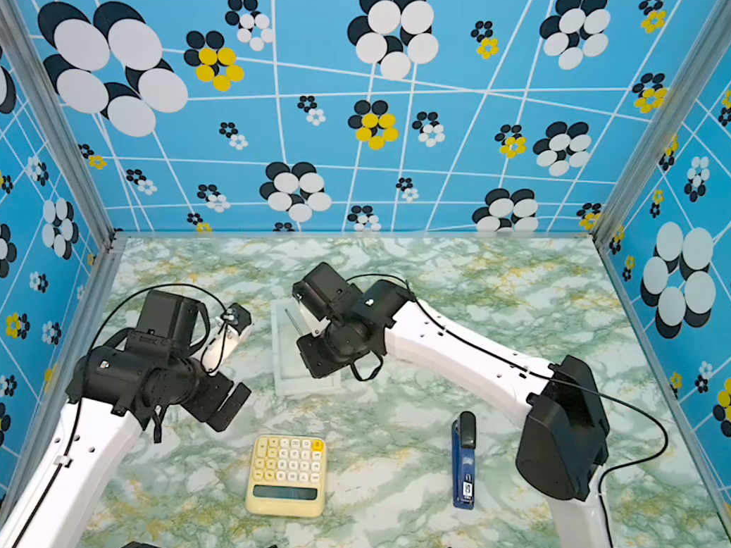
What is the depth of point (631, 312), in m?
1.140
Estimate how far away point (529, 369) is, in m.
0.526
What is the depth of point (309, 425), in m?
0.928
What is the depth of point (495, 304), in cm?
109.5
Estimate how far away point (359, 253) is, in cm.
119.8
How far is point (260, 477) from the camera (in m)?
0.852
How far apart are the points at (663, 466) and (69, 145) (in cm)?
125.1
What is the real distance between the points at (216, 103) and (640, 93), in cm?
80.8
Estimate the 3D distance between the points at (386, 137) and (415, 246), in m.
0.269
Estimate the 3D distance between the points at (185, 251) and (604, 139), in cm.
93.0
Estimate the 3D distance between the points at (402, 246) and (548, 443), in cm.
75.6
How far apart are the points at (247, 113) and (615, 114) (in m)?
0.728
